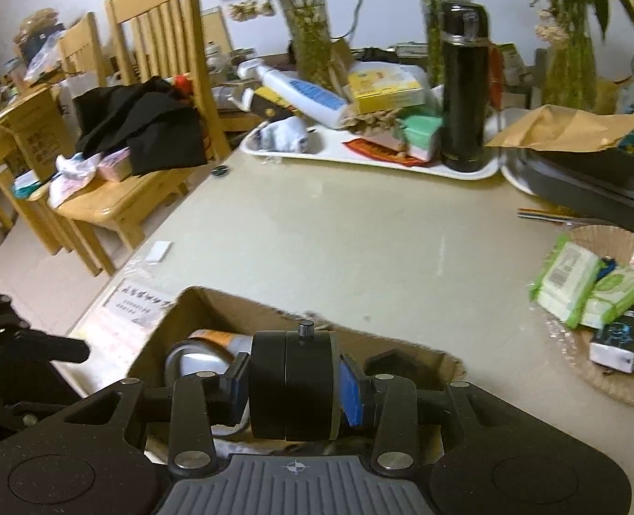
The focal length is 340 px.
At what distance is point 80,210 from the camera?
25.78 inches

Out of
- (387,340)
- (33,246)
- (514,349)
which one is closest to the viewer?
(387,340)

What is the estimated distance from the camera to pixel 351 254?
390 millimetres

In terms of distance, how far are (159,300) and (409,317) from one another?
287 mm

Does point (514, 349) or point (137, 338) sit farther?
point (137, 338)

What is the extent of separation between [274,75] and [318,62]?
0.292ft

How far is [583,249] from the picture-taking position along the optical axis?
0.29 m

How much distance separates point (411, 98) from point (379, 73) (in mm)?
91

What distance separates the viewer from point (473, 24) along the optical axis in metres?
0.30

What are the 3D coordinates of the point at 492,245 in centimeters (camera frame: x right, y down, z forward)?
(20.4, -1.6, 36.5)

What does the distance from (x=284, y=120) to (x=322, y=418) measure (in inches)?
20.80

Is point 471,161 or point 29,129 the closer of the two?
point 471,161

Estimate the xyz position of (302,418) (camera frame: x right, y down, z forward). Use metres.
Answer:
(-0.005, 0.060, 0.118)

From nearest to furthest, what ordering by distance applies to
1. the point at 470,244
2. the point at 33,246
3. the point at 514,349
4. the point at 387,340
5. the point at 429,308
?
the point at 387,340 → the point at 514,349 → the point at 429,308 → the point at 470,244 → the point at 33,246

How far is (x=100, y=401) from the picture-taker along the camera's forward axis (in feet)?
0.22

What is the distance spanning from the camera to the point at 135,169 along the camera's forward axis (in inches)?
26.70

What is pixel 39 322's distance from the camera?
1.02 m

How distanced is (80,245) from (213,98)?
2.372 feet

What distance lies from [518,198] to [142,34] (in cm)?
104.6

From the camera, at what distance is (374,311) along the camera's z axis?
332mm

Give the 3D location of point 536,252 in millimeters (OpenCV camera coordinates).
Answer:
(258, -10, 347)

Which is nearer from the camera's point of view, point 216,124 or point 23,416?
point 23,416

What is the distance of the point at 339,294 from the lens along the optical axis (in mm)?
353
